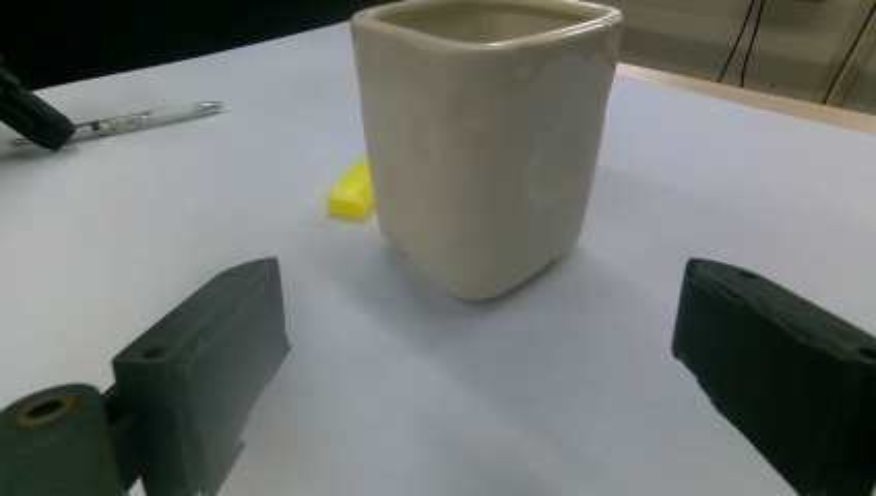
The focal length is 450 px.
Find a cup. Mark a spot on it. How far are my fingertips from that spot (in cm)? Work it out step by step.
Where the fingertips would meet: at (472, 273), depth ≈ 11.2 cm
Cup: at (486, 135), depth ≈ 14.0 cm
Forward = object depth - fingertip depth = 14.0 - 11.2 = 2.8 cm
Right of the fingertips ≈ 0.7 cm
Down from the fingertips ≈ -4.2 cm
Total distance = √(forward² + right² + down²) = √(2.8² + 0.7² + (-4.2)²) = 5.1 cm
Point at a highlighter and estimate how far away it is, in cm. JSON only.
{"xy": [354, 191], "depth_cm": 24.8}
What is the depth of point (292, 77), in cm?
44.7
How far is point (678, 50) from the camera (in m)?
1.323
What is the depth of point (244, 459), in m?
0.145
